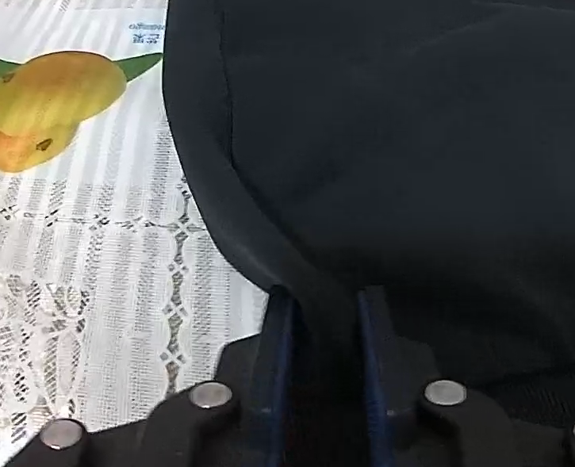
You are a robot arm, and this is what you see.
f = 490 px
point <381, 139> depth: 15.0 centimetres
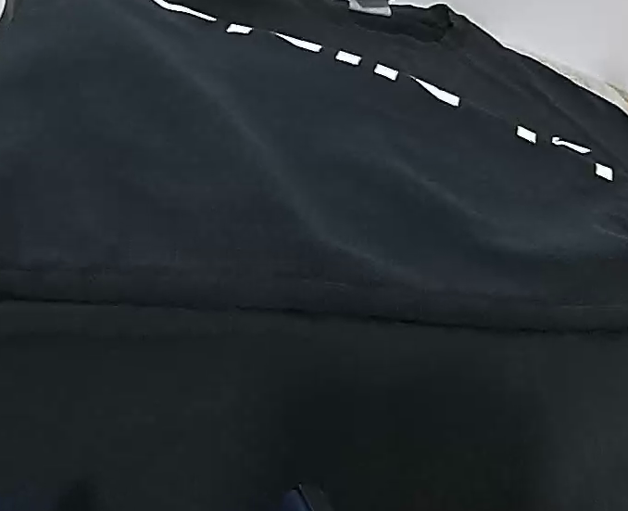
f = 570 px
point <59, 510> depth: 12.5 centimetres
